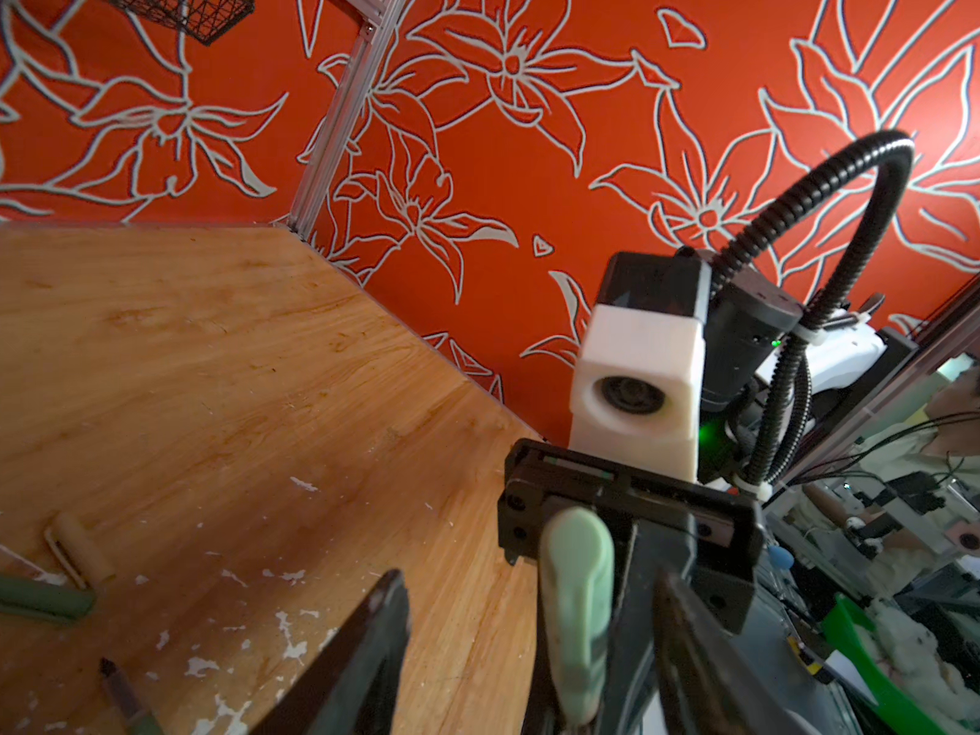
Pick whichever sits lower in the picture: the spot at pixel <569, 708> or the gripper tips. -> the spot at pixel <569, 708>
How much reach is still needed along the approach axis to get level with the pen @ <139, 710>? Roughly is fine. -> roughly 0.07 m
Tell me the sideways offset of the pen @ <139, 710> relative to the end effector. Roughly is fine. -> 0.23 m left
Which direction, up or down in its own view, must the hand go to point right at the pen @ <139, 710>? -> down
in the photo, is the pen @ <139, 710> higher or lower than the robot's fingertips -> lower
